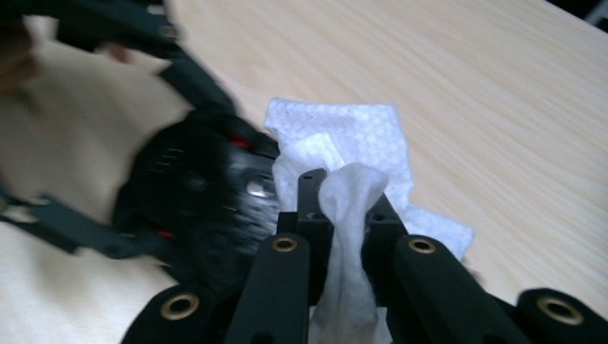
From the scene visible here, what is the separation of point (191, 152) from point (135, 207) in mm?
31

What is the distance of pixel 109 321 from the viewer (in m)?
0.121

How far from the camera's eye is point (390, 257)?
7.4cm

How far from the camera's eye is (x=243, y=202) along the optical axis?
0.106 m

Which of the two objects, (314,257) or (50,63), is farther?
(50,63)

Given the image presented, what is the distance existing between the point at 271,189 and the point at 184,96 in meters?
0.073

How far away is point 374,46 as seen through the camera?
0.252m

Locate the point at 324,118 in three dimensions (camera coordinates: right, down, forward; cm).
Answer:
(0.6, -1.5, 9.0)

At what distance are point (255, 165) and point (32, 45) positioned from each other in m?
0.109

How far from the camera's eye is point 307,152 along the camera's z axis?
3.47 inches

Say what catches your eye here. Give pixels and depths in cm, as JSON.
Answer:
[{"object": "wipe", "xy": [344, 152], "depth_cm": 8.8}]

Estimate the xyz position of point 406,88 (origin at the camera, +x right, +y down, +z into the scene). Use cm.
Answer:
(7.6, -6.2, 22.9)

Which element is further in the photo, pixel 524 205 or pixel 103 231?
pixel 524 205

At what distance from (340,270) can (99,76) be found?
0.192m

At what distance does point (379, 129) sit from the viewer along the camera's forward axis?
8.6cm

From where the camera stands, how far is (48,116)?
0.547 feet

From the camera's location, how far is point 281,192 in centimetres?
9.2
